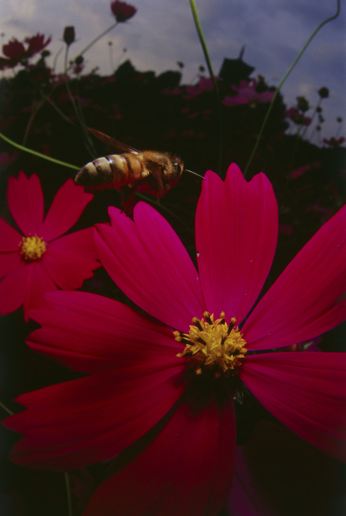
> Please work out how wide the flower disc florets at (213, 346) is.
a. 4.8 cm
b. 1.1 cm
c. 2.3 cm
b
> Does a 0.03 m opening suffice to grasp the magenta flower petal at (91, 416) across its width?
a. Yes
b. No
a
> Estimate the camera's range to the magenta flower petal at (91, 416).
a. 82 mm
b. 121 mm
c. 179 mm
a
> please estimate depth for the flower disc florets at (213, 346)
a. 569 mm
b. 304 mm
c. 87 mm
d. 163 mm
c
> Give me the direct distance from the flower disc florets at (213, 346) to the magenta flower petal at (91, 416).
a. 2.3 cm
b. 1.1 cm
a
